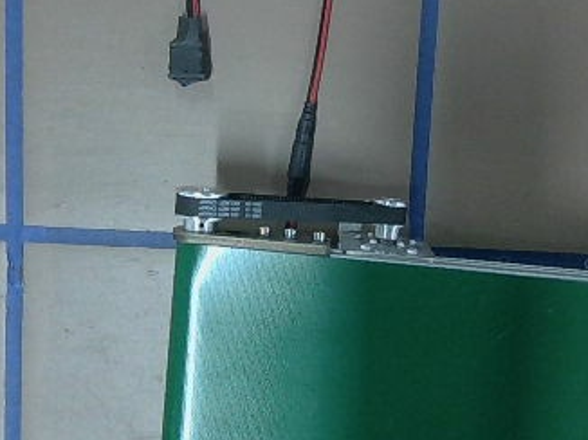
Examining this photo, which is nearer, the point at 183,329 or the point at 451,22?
the point at 183,329

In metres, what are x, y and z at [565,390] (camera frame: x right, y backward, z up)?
(0.142, -0.433, -0.089)

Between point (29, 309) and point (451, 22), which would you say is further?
point (29, 309)

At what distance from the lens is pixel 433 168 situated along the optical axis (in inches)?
19.49

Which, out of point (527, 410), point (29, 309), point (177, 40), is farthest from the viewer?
point (29, 309)

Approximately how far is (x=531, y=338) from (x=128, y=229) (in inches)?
9.52

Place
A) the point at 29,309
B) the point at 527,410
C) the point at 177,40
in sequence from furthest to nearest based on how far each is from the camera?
the point at 29,309, the point at 177,40, the point at 527,410

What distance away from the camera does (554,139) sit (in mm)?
489

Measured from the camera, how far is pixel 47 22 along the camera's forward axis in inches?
19.41

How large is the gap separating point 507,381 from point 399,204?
4.33 inches

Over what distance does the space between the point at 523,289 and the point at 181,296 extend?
17.6 centimetres

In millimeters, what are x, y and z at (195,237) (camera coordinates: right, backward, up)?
(-50, -432, -9)

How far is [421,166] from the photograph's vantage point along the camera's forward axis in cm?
49.6

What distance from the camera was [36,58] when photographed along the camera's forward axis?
497mm

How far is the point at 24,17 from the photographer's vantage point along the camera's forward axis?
1.618ft

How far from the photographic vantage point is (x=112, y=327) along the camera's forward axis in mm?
519

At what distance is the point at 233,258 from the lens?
430 mm

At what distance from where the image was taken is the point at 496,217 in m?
0.498

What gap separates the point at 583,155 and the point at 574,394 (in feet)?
0.473

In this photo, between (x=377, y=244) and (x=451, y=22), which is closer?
(x=377, y=244)

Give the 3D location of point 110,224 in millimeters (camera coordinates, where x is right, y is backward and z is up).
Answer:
(-109, -510, -2)

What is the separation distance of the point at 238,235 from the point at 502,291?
0.139 metres
